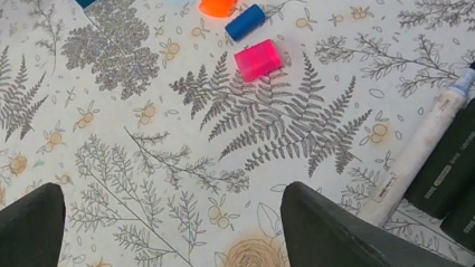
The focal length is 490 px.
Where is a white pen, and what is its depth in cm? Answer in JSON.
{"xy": [388, 192], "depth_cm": 28.8}
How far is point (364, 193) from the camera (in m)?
0.307
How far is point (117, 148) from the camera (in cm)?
40.2
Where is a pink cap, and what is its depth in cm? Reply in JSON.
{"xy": [257, 60], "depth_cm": 36.1}
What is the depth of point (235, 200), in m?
0.342
